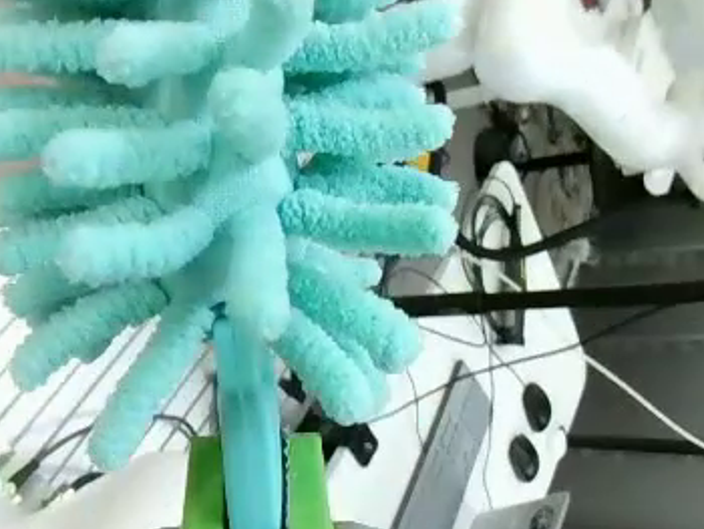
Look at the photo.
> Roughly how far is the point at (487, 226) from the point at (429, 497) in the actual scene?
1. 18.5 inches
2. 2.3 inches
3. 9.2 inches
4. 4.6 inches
1
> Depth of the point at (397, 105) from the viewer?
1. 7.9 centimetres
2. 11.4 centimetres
2
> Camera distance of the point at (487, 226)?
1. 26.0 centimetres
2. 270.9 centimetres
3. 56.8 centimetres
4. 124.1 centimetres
4
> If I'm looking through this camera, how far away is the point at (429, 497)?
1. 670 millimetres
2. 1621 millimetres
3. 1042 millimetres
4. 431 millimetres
3
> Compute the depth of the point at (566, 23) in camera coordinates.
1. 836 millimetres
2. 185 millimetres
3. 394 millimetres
1
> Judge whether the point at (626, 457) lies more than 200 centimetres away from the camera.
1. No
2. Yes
2
